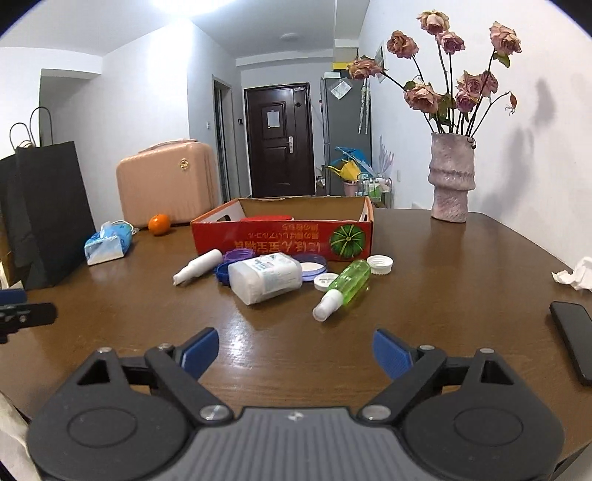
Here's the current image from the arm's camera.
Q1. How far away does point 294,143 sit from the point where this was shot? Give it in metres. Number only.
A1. 4.503

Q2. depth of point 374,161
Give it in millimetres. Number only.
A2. 2758

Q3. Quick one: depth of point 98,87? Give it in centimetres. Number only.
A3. 221.2

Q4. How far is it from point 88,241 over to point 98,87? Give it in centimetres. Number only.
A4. 344.9

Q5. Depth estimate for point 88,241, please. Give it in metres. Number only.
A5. 0.498

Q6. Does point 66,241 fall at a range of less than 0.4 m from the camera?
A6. nope

